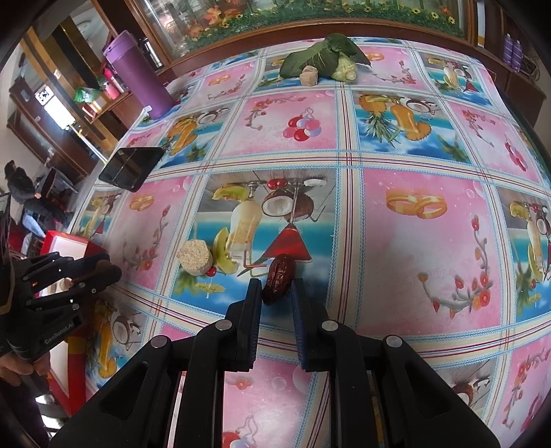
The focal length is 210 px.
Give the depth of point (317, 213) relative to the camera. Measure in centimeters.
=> Roughly 15.5 cm.
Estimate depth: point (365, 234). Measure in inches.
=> Roughly 5.4 in.
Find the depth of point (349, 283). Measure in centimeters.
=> Roughly 12.7 cm.
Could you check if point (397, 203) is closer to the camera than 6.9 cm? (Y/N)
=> N.
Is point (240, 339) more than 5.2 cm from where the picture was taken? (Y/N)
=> Y.
